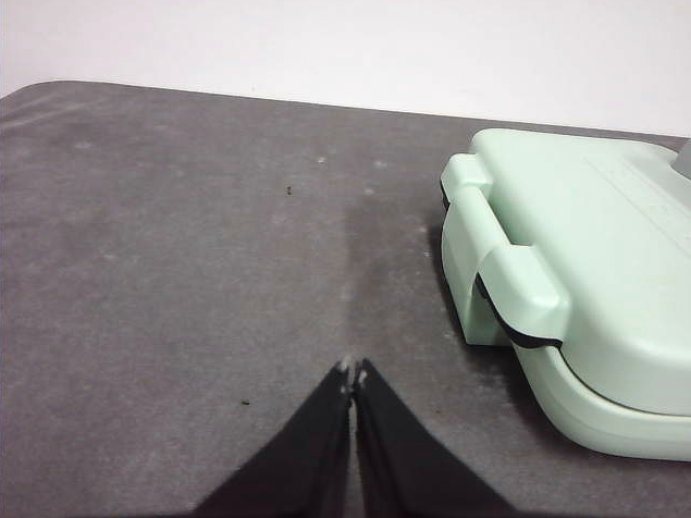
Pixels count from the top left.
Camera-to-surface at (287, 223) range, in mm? The range from the camera to the surface at (287, 223) is 406 millimeters.
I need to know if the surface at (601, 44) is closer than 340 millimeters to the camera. no
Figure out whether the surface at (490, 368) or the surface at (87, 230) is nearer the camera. Comparing how far the surface at (87, 230) and the surface at (490, 368) are from the camera, the nearer is the surface at (490, 368).
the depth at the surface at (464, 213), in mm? The distance from the camera to the surface at (464, 213) is 305 millimeters.
